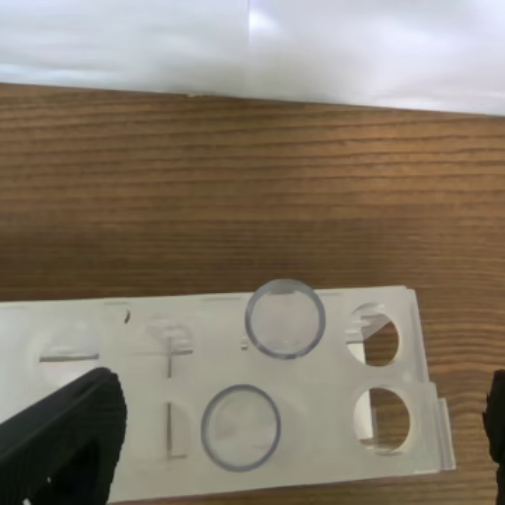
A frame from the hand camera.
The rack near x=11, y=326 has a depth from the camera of 5.1 in.
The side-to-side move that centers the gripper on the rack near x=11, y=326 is 3.3 in to the left.
